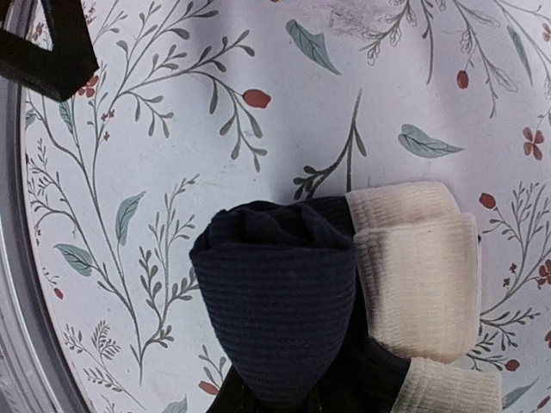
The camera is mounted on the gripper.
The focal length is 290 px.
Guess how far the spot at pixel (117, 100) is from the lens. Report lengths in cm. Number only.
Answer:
12.2
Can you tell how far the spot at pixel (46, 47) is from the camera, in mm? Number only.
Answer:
133
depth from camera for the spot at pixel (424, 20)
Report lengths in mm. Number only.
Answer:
96
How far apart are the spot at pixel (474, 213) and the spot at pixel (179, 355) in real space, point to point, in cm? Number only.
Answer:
14.3
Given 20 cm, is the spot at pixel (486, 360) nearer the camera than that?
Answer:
yep
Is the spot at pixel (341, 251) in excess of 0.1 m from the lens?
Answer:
nope
